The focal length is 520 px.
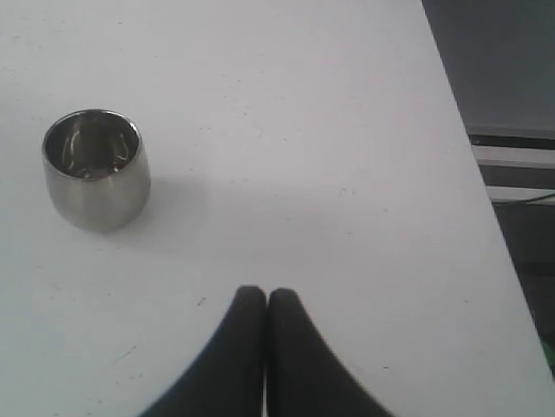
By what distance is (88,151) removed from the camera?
1.336 ft

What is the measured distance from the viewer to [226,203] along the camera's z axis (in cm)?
44.9

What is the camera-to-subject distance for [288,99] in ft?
1.744

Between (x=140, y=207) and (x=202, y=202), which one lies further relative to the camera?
(x=202, y=202)

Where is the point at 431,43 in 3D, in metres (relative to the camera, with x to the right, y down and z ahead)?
(0.181, -0.194, 0.617)

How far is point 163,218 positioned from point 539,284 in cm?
127.3

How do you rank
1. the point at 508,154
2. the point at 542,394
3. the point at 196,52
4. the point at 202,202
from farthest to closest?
1. the point at 508,154
2. the point at 196,52
3. the point at 202,202
4. the point at 542,394

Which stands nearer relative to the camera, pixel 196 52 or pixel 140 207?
pixel 140 207

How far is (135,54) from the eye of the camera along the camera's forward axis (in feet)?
1.779

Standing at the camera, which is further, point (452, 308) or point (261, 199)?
point (261, 199)

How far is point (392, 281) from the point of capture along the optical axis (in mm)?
425

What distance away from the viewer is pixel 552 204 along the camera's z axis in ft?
5.060

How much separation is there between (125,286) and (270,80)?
0.266 m

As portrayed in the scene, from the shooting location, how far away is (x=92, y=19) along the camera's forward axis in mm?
565

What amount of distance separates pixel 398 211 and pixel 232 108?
7.43 inches

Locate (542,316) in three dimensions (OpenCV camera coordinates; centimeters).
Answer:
(67.2, 27.2, 136.7)

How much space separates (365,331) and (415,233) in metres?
0.106

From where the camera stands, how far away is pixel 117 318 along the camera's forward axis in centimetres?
38.0

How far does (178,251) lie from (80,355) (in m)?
0.103

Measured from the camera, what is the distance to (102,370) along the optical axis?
14.10 inches

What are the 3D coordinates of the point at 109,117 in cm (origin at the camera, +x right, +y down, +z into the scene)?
(-12.7, -6.8, 39.2)

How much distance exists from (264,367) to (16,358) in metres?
0.311

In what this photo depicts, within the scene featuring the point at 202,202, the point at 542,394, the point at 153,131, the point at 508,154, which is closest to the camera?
the point at 542,394
